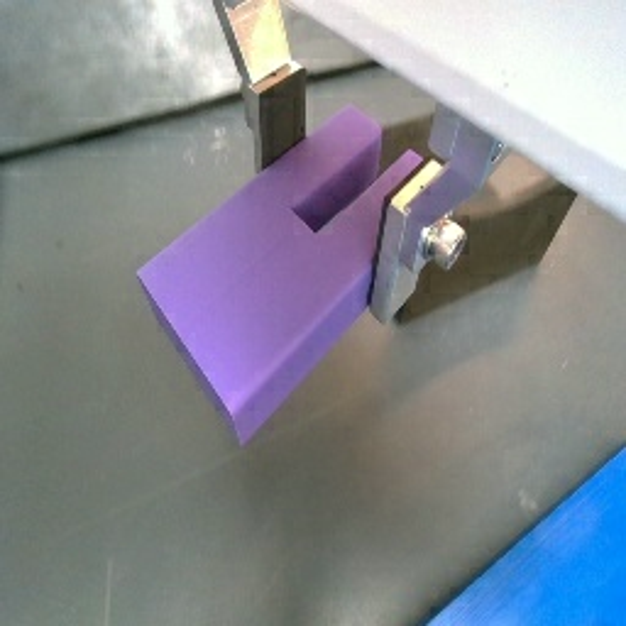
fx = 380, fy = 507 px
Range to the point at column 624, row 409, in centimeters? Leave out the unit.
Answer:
22.2
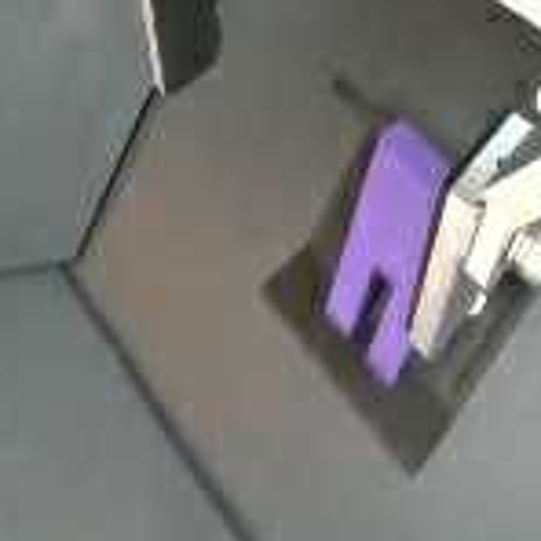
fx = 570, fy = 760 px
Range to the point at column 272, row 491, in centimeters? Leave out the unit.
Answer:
38.4
